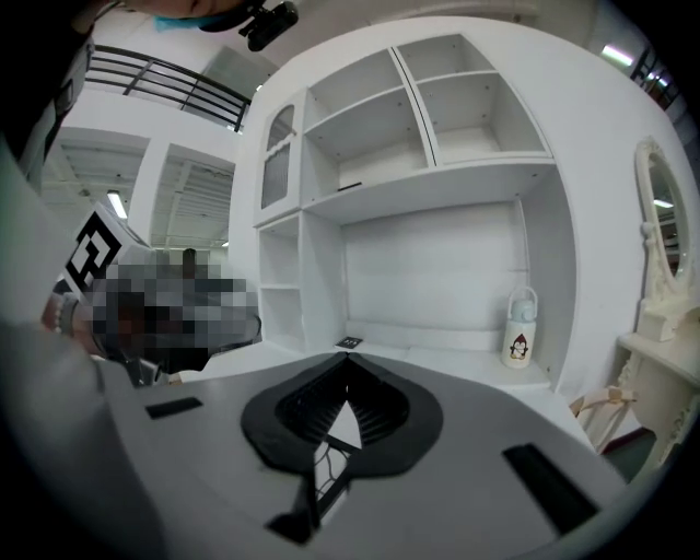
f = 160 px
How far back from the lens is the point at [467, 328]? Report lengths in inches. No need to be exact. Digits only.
19
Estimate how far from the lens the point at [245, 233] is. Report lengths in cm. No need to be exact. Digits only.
120
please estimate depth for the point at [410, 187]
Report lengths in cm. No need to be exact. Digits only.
38
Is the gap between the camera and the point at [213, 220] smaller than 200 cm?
No
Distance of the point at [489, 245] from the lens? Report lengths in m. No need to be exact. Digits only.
0.45
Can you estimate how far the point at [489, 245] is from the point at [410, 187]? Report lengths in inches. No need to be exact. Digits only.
13
